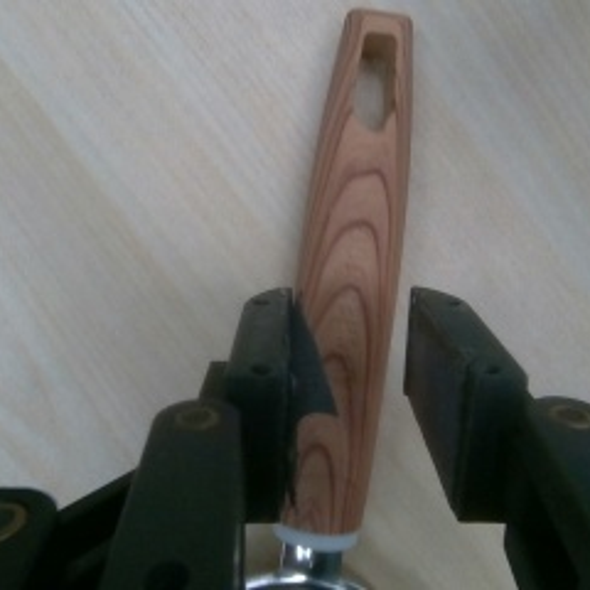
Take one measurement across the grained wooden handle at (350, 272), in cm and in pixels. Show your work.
Actual size ~ 2.3 cm
Edge pixels: (300, 266), (395, 278)
Size in the image = sqrt((395 - 300)**2 + (278 - 266)**2) = 96 px
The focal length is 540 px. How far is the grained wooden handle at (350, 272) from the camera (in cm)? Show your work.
Distance = focal length * actual size / size in the image = 540 * 2.3 / 96 = 12.9 cm
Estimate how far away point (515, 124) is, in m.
0.132
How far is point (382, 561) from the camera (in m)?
0.143
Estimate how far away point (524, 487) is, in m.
0.070
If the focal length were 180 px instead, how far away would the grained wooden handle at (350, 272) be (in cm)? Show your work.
Distance = focal length * actual size / size in the image = 180 * 2.3 / 96 = 4.3 cm
